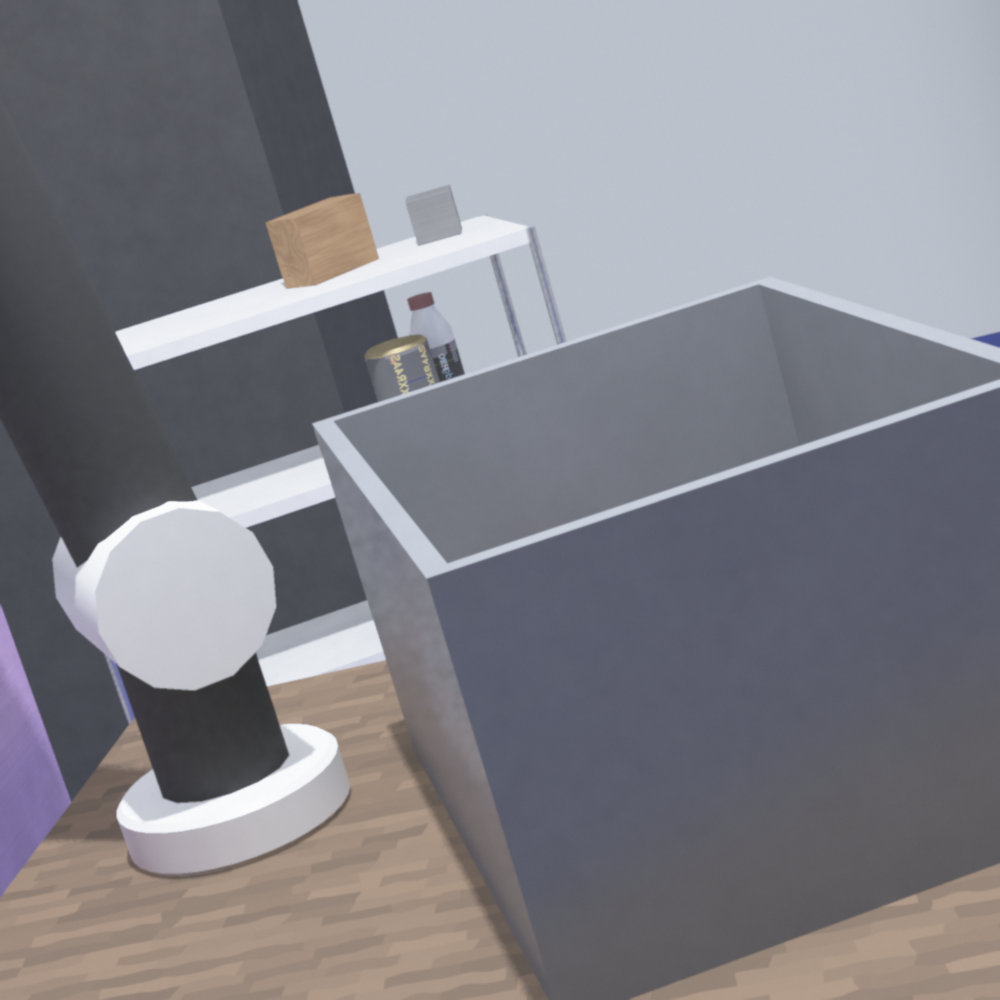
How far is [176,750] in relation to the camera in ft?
4.197

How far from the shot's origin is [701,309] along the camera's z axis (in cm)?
133.7

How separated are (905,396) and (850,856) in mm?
269

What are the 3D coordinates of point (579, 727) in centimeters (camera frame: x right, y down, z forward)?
(3.5, 10.0, 95.8)

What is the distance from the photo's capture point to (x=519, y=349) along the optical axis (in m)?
2.628

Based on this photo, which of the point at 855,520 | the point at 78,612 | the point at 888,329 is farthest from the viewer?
the point at 78,612

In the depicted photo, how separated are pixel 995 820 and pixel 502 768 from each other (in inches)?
9.38

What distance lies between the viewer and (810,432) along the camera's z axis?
1336mm

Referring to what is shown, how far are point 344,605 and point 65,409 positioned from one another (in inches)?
83.27

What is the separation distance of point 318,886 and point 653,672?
0.331 metres

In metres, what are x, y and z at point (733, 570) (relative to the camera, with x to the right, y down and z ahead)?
(0.103, 0.031, 0.958)

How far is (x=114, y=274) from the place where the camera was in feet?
10.539

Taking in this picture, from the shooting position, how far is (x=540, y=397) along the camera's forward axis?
4.355ft

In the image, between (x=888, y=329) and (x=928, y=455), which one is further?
(x=888, y=329)

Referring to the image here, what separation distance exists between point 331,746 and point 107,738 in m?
2.197

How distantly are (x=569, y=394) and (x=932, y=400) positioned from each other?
28.5cm

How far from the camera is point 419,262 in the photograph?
2364mm

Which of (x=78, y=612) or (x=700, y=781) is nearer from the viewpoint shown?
(x=700, y=781)

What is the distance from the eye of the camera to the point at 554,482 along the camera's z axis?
1.340 metres

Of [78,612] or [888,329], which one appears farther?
[78,612]

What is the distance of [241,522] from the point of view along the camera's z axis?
236.8 centimetres

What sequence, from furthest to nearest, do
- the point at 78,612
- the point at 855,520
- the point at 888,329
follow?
the point at 78,612 → the point at 888,329 → the point at 855,520

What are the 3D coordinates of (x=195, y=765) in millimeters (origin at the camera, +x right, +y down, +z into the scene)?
(-179, 157, 1279)
